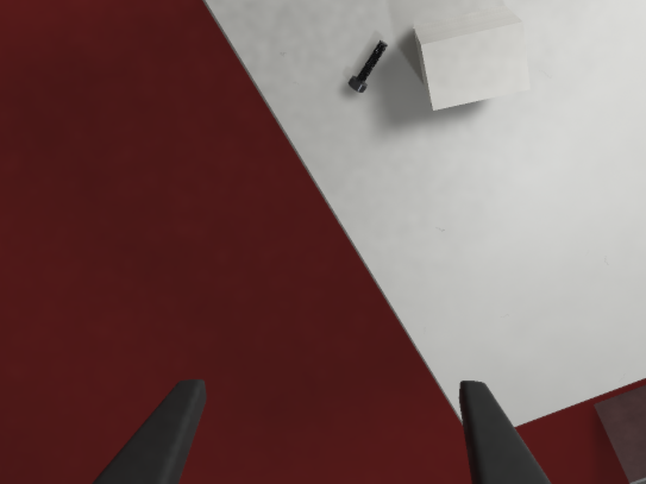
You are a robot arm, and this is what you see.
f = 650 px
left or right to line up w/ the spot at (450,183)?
My answer: right.
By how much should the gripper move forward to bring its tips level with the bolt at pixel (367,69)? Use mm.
Around 278 millimeters to go.
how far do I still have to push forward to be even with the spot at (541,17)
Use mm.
About 290 millimeters along the axis.
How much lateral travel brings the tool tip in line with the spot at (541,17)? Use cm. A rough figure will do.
Estimate: 11 centimeters right.
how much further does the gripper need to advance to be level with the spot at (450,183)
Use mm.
291 millimeters in the pointing direction.
